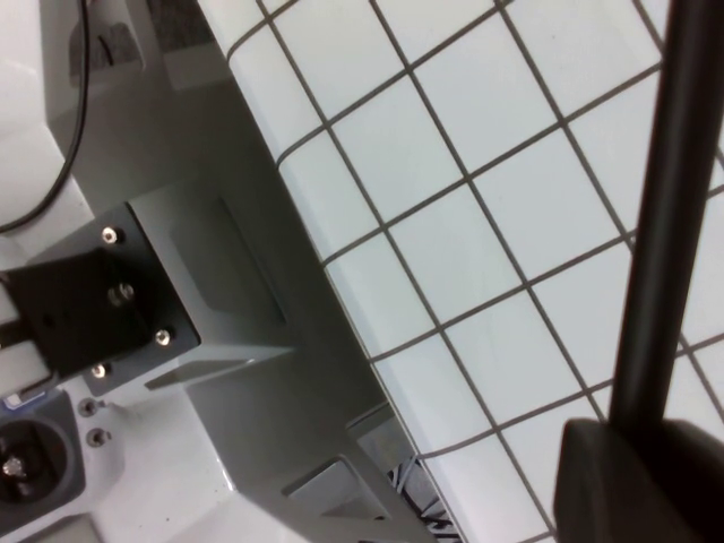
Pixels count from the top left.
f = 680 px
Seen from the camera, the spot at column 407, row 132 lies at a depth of 290mm.
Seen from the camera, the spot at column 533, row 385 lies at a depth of 294mm.
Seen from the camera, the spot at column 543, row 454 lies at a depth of 298mm.
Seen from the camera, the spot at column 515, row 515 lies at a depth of 308mm.
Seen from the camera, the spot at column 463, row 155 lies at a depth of 284mm.
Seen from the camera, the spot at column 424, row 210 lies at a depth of 295mm.
